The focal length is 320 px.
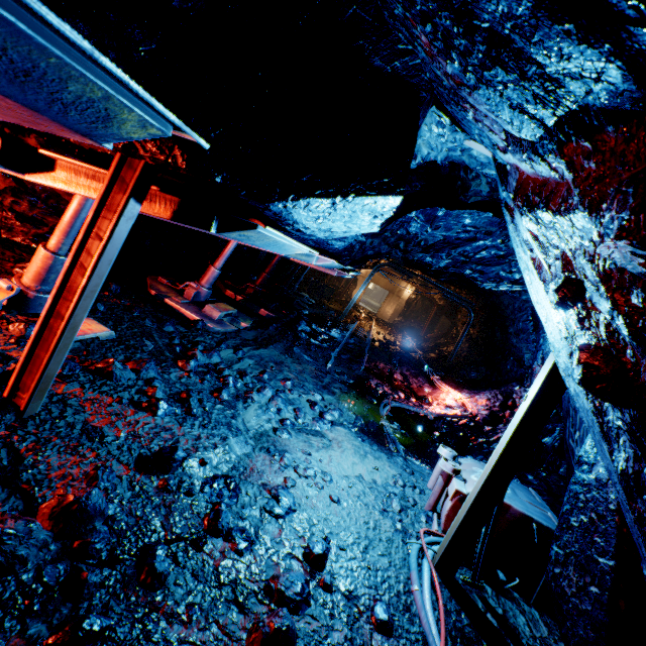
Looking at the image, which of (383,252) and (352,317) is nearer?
(383,252)

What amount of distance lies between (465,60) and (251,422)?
3.92 metres

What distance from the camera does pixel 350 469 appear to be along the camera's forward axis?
4.12m

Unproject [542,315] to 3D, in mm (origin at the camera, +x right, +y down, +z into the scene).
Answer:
(1478, -51, 2174)

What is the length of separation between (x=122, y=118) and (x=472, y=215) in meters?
6.27

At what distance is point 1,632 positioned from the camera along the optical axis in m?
1.48

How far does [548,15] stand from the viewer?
79cm

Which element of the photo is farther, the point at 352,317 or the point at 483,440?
the point at 352,317

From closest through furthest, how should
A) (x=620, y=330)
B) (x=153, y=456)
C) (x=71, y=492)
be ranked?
(x=620, y=330)
(x=71, y=492)
(x=153, y=456)

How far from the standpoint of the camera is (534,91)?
1.00 meters

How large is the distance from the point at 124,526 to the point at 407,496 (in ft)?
10.9

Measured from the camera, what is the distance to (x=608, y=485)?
263 cm

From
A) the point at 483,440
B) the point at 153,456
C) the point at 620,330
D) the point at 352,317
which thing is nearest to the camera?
the point at 620,330

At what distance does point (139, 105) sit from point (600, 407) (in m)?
2.08

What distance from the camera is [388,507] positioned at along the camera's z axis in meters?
3.78

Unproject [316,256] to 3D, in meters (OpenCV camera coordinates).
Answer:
(-0.11, -1.12, 5.46)

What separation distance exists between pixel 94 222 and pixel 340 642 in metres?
3.20

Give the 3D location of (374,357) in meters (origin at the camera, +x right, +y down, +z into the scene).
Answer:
(1.79, 1.20, 11.15)

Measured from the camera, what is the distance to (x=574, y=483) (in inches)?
116

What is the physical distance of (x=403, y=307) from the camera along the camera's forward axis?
26.8m

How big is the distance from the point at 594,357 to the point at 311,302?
44.4 ft

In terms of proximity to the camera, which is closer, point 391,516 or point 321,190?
point 321,190

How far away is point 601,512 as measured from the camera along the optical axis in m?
2.67
